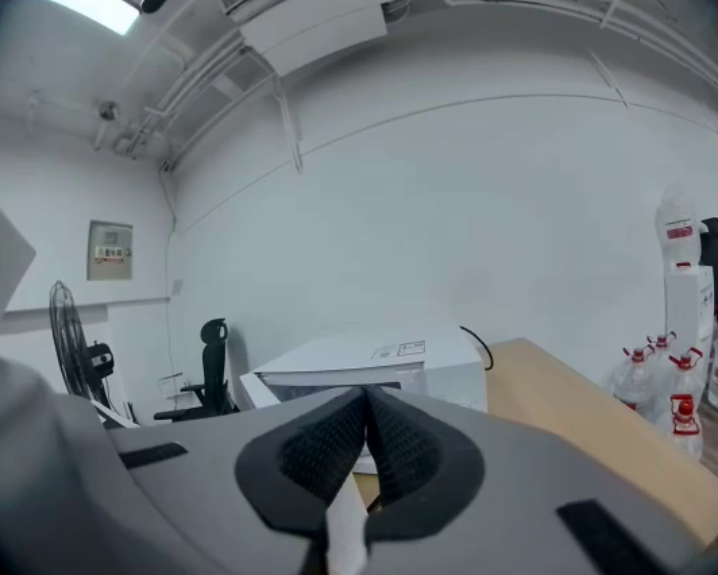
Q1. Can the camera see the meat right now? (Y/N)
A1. N

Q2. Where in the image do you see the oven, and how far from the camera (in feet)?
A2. (362, 359), 1.2 ft

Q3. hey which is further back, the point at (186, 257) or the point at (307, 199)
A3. the point at (186, 257)

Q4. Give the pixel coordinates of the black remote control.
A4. No black remote control in view, so I can't say.

